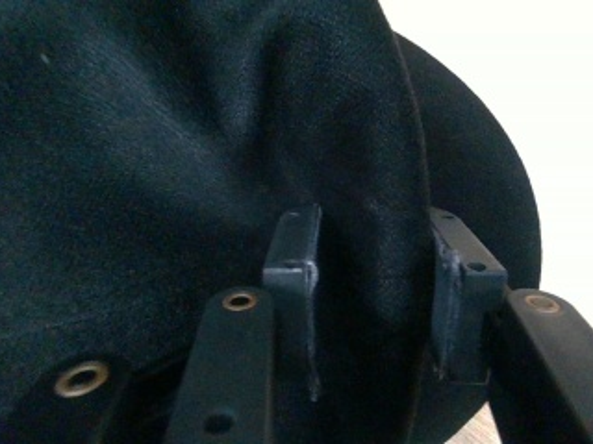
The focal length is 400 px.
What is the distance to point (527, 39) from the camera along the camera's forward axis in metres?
0.171

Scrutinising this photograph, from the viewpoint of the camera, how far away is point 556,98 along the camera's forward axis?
0.170 m

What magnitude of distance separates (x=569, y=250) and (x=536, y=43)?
0.093 meters

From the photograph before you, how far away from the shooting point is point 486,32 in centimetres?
17.2

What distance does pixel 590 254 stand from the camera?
0.165 metres

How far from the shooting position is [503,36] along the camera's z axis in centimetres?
17.2

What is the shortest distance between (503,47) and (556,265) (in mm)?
99

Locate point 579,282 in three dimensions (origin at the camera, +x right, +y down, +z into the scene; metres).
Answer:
(0.122, 0.026, 0.165)

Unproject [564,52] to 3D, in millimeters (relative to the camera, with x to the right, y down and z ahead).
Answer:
(120, -76, 171)

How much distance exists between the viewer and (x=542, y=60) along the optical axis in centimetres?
17.1

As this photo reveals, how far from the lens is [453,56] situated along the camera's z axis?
0.562 feet

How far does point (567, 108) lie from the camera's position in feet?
0.555

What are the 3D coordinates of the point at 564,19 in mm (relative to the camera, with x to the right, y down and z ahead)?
(121, -92, 172)

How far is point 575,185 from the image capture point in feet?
0.549
